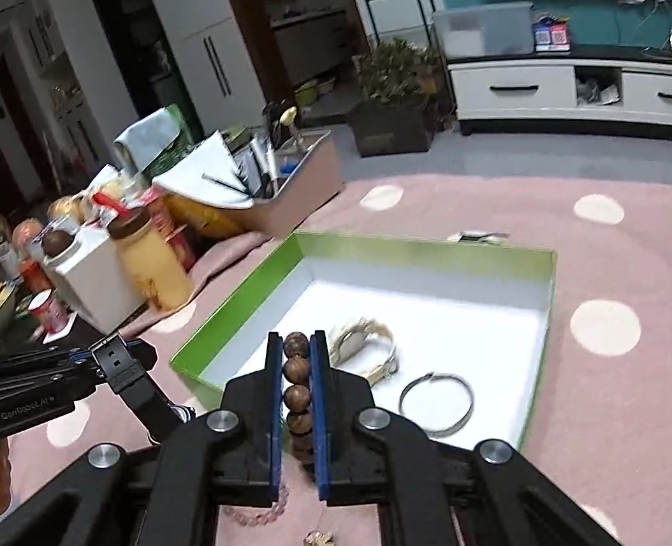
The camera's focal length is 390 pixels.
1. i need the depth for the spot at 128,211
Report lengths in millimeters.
I'd say 461 mm.
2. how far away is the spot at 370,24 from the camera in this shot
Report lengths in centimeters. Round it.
Roughly 191 cm from the viewpoint.
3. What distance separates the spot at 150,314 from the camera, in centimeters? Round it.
Close to 50 cm.
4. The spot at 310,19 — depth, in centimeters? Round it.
Roughly 309 cm.
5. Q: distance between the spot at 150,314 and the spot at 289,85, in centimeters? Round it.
About 274 cm.
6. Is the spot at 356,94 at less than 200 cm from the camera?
No
